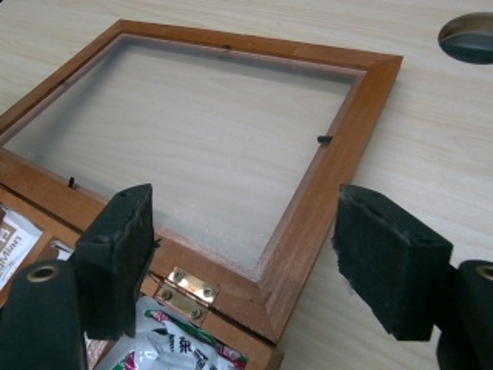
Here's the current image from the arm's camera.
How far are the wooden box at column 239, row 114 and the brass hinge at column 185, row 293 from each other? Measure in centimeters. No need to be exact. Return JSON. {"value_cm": 15}
